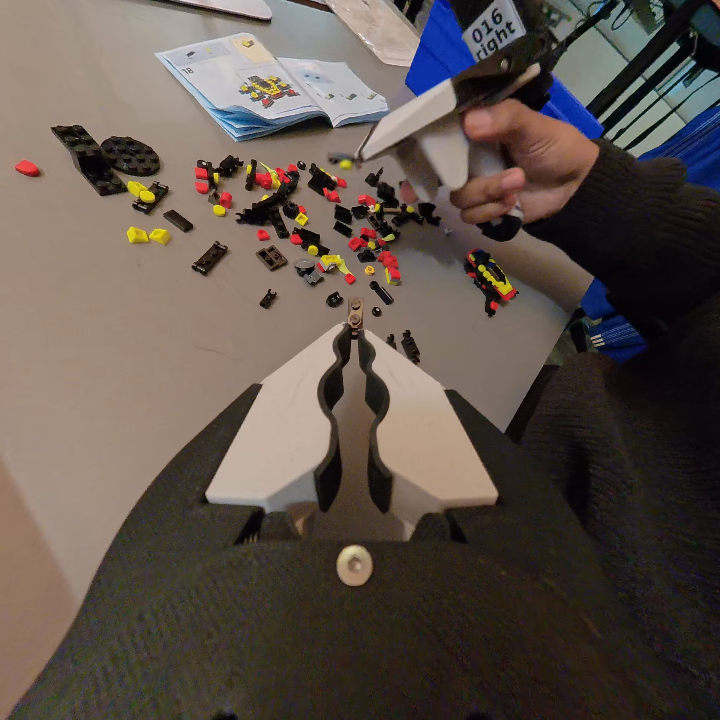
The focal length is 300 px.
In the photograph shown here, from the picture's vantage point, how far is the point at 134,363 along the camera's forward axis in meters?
0.156

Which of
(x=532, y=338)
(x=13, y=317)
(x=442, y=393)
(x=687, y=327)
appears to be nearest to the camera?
(x=442, y=393)

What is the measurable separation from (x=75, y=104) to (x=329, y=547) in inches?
12.42

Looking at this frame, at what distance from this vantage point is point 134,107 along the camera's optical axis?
0.225 meters

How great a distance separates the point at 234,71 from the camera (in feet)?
0.894

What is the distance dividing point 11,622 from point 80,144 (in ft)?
0.777

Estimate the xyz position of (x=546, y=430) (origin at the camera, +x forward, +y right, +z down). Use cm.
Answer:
(23.7, 14.7, 5.5)

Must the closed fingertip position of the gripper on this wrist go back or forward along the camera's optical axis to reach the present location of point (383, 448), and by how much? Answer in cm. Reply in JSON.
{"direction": "back", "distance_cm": 7.7}

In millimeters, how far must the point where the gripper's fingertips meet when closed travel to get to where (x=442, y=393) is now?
69

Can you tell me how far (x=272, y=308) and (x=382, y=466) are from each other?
16.0 cm

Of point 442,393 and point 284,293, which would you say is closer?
point 442,393

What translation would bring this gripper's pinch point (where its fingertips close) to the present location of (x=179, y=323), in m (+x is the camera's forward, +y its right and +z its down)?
(0.021, -0.104, -0.006)

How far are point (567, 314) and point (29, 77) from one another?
1.763 ft

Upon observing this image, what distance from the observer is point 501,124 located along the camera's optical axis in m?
0.202

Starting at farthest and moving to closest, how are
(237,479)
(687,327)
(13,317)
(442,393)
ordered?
(687,327), (13,317), (442,393), (237,479)

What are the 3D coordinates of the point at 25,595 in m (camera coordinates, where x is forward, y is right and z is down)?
(0.109, -0.121, 0.085)

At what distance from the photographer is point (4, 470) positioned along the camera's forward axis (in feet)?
0.394

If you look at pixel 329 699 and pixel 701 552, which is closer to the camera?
pixel 329 699

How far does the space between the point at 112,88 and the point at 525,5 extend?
0.302m

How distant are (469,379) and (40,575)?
0.268m

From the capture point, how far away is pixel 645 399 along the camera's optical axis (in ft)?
0.722

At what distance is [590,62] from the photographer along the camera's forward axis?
12.638 feet

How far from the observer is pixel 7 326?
0.457ft

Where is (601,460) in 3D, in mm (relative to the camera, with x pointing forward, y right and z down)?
(195, 156, 65)

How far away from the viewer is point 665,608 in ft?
0.463

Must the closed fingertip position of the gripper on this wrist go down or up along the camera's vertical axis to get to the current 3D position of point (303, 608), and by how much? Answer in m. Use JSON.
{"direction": "down", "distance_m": 0.052}

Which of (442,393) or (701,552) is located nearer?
(442,393)
